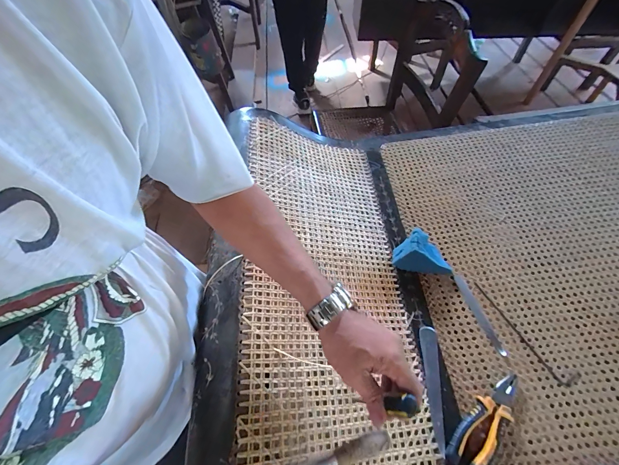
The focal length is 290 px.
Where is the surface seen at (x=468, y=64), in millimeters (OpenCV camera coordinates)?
(483, -510, 868)

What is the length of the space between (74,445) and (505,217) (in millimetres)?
761

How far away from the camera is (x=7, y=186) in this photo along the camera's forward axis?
0.129m

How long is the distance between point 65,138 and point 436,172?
2.344 ft

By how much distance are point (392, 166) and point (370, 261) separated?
0.284 meters

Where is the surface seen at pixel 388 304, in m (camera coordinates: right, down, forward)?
(0.147, 0.134, 0.531)

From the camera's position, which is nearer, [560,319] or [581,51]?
[560,319]

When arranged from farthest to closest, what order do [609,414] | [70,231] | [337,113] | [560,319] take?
[337,113]
[560,319]
[609,414]
[70,231]

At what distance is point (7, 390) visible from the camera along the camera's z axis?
0.606ft

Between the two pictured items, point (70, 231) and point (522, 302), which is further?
point (522, 302)

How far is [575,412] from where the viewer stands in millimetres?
433

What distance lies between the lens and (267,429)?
35.6 cm

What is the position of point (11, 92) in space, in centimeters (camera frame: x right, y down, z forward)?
(-13.0, -6.1, 12.5)

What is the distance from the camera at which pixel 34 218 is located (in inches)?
5.67

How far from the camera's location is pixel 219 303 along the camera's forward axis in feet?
1.438

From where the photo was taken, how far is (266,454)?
1.122ft

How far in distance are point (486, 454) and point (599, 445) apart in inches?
6.46

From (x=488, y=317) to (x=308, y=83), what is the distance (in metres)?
2.172

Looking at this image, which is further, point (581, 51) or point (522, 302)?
point (581, 51)

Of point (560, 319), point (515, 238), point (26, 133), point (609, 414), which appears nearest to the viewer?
point (26, 133)

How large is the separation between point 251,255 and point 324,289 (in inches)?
4.08

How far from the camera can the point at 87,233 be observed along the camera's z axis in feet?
0.562

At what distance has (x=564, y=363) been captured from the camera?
469 mm
